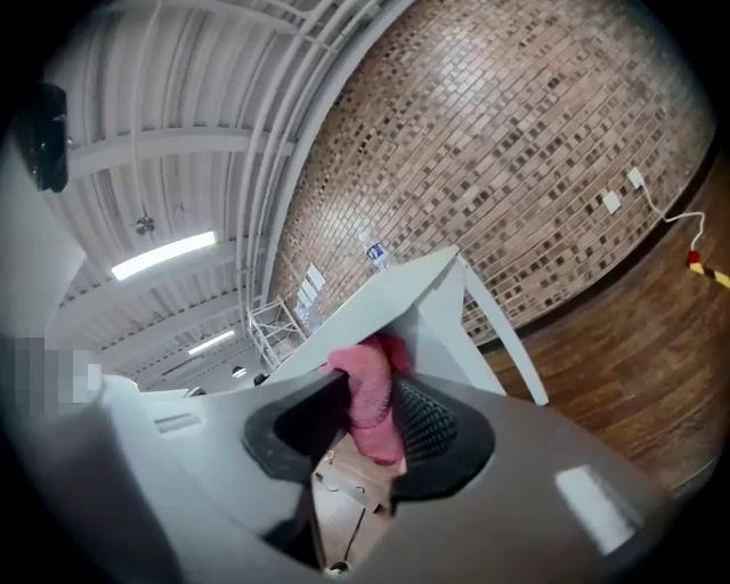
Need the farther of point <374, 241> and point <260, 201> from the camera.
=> point <260, 201>
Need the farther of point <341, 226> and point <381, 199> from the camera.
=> point <341, 226>
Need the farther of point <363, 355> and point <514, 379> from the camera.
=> point <514, 379>
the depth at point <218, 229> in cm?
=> 199
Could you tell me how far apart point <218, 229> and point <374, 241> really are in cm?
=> 243
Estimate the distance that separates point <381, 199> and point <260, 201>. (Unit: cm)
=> 155
